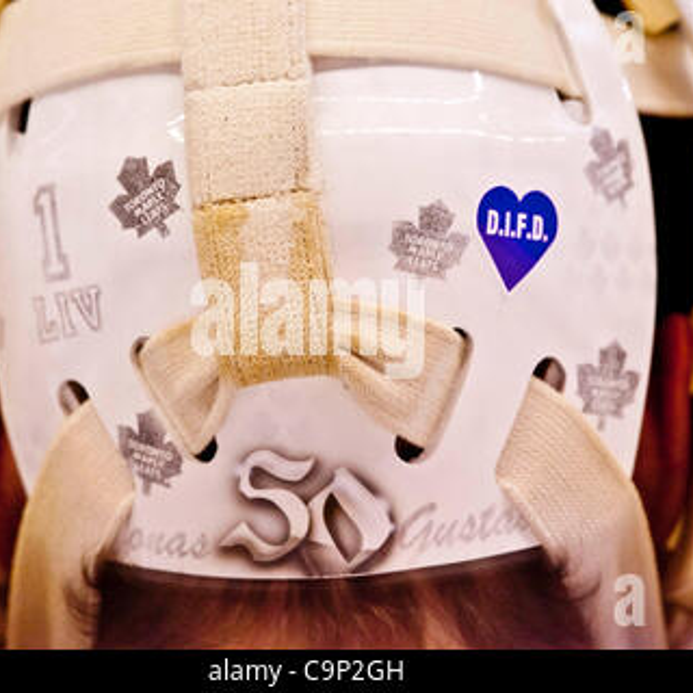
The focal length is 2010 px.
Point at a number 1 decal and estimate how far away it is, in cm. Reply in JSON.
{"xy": [50, 234], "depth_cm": 51.0}
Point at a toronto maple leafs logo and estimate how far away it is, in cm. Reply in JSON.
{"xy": [607, 384], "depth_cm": 51.7}
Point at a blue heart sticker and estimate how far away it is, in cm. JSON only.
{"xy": [516, 230], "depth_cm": 49.9}
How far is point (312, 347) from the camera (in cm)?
49.1
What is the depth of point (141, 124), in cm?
49.9
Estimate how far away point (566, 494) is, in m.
0.517
